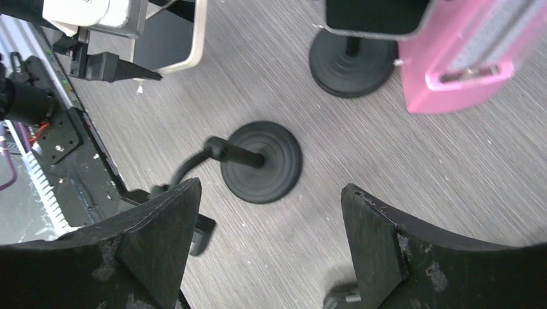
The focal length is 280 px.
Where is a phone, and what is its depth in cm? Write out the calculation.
Position in the image: (388, 19)
Edge pixels: (326, 19), (424, 19)
Size in pixels = 424 − 326 = 98 px
True size ≈ 6.9 cm
Distance from the camera = focal length × true size / size in pixels = 280 × 6.9 / 98 = 19.7 cm
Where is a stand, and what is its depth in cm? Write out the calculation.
Position in the image: (352, 67)
Edge pixels: (309, 59), (391, 73)
Size in pixels = √((391 − 309)² + (73 − 59)²) = 83 px
True size ≈ 10.6 cm
Distance from the camera = focal length × true size / size in pixels = 280 × 10.6 / 83 = 35.8 cm
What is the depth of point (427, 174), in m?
0.337
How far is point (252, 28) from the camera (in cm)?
40.9
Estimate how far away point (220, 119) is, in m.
0.405
